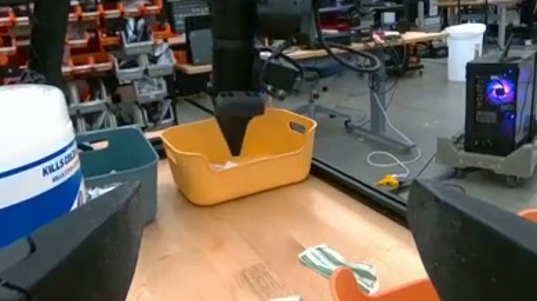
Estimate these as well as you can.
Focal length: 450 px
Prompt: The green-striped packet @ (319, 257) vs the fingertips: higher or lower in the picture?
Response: The green-striped packet @ (319, 257) is lower in the picture.

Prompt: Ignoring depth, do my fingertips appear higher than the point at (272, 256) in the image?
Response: Yes.

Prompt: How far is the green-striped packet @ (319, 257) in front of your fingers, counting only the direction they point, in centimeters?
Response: Something like 26.9 centimeters.

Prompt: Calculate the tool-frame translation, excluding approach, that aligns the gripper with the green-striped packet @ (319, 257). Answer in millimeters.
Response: It's 76 millimeters to the right and 224 millimeters down in the gripper's frame.

